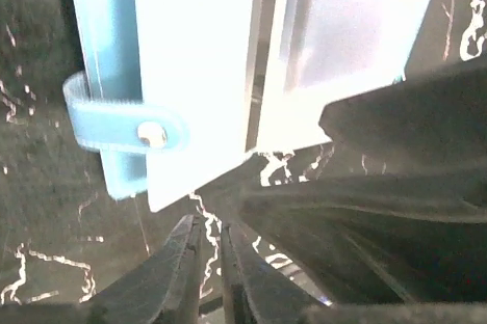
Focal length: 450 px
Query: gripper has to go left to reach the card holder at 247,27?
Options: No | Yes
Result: No
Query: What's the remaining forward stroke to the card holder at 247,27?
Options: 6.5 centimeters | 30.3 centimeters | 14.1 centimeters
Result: 6.5 centimeters
